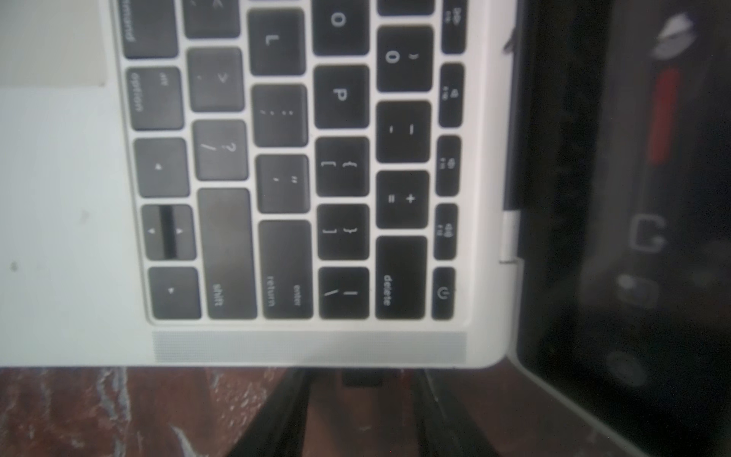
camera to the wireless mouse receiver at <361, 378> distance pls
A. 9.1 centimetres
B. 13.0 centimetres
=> A. 9.1 centimetres
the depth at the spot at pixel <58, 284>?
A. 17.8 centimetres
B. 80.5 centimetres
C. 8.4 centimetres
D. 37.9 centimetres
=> C. 8.4 centimetres
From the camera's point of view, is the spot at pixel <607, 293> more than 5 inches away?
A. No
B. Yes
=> A. No
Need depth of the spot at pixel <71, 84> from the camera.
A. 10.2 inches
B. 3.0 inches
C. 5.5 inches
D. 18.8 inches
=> B. 3.0 inches
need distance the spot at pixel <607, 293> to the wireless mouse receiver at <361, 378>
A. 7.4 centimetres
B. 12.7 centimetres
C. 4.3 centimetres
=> A. 7.4 centimetres
